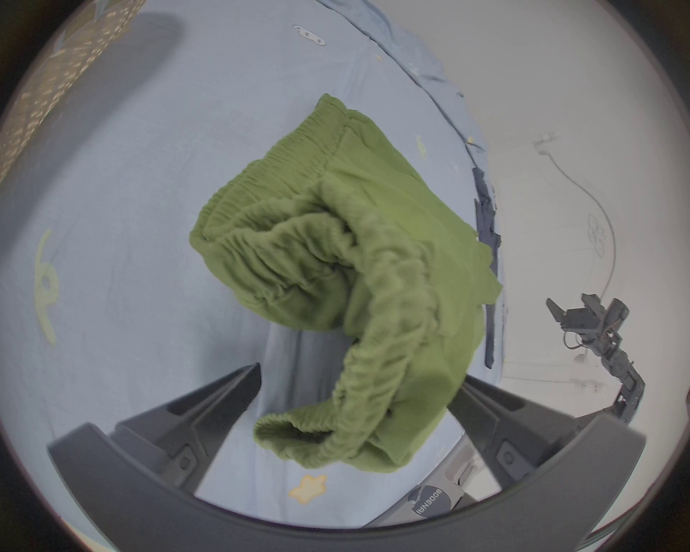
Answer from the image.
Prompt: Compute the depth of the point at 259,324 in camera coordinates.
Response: 94 millimetres

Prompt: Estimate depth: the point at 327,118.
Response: 110 millimetres

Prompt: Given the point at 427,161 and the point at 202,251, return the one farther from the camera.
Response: The point at 427,161

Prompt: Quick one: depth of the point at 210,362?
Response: 76 millimetres

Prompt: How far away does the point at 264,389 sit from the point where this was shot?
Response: 91 millimetres

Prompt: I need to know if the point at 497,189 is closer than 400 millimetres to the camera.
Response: No

